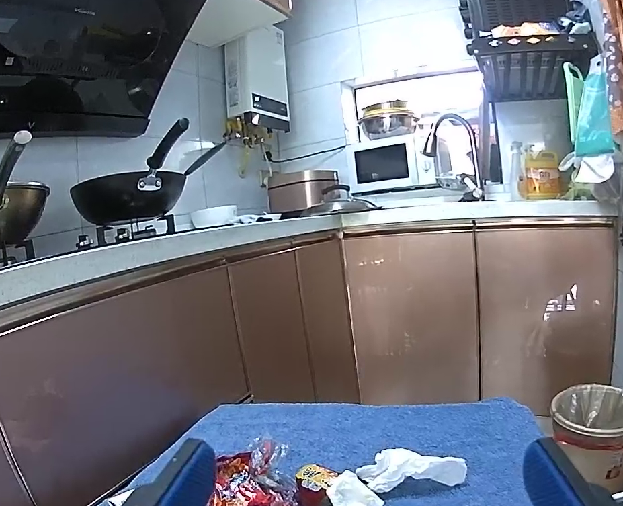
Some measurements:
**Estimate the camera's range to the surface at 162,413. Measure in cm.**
roughly 68.2 centimetres

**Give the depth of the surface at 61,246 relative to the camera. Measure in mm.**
roughly 1067 millimetres

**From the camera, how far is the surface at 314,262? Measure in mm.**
roughly 1241 millimetres

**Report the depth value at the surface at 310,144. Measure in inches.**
roughly 80.1 inches

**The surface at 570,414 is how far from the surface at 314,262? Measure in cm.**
roughly 85.9 centimetres

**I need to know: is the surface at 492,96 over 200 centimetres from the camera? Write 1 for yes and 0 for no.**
0

